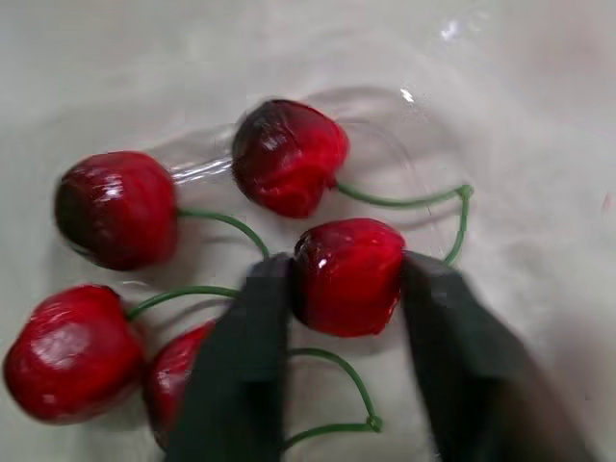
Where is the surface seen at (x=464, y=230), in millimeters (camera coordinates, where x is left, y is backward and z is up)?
(-46, -112, 0)

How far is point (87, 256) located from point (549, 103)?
0.141 meters

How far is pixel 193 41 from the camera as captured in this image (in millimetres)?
119

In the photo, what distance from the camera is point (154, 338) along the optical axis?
109 mm

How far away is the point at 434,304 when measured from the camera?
7.3 centimetres

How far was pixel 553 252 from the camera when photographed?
0.110 meters

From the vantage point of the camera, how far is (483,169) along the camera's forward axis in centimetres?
11.3

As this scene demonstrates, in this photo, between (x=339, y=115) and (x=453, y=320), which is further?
(x=339, y=115)

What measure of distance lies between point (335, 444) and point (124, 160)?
0.096m

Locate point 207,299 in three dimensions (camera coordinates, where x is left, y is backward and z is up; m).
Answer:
(0.030, -0.110, -0.020)

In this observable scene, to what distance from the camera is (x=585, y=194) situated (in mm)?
113

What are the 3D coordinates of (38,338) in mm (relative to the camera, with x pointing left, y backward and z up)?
(65, -89, -25)

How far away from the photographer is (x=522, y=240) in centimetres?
11.0

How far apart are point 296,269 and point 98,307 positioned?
5.2 cm

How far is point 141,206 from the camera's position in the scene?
0.095m

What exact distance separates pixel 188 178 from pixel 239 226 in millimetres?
21

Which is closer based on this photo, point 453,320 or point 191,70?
point 453,320

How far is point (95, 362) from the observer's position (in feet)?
0.298

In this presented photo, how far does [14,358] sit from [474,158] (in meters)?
0.131

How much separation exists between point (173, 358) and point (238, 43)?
95 millimetres
